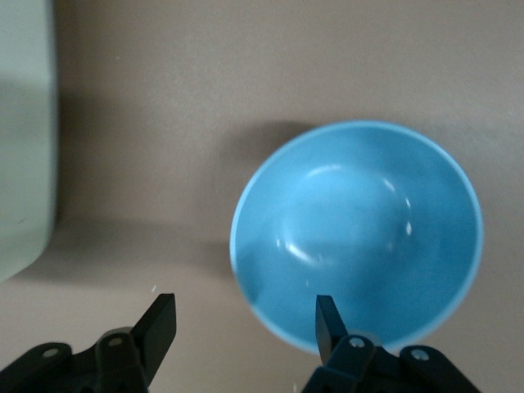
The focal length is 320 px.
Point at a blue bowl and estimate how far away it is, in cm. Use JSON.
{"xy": [361, 214], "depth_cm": 22.1}
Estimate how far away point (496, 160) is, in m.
0.216
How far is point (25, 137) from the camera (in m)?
0.170
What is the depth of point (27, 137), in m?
0.171
